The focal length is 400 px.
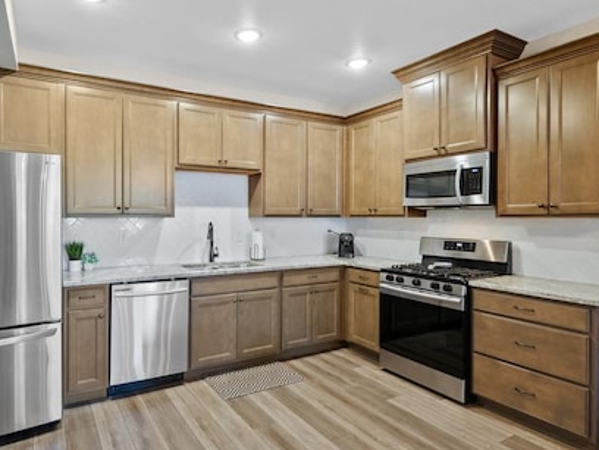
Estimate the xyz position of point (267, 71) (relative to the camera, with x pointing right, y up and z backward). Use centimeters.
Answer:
(-31, 141, -362)

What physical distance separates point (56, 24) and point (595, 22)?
3.61 m

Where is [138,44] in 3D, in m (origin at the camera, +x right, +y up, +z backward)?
(-1.24, 1.38, -2.86)

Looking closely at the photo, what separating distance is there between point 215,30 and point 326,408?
9.21ft

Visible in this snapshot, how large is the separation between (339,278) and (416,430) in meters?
1.69

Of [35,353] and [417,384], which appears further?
[417,384]

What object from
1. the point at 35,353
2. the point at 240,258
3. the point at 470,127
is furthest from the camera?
the point at 240,258

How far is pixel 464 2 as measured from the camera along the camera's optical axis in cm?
263

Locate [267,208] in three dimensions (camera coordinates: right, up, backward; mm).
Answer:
(-354, 176, -4075)

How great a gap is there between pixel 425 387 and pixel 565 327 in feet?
3.72

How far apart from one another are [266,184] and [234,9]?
186 centimetres

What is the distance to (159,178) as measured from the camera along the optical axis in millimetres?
3333

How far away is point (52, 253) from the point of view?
92.8 inches

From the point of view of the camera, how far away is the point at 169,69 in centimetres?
338

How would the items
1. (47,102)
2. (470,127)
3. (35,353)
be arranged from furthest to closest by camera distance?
(470,127)
(47,102)
(35,353)

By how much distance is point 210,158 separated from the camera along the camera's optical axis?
3670mm

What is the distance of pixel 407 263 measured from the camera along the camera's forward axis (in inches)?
161

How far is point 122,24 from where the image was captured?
2.53 metres

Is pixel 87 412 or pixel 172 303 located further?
pixel 172 303

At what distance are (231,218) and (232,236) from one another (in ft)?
0.61

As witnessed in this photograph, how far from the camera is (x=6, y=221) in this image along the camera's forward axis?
2173 mm

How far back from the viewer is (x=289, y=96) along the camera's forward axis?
4357 millimetres

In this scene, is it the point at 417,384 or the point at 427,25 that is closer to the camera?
the point at 427,25
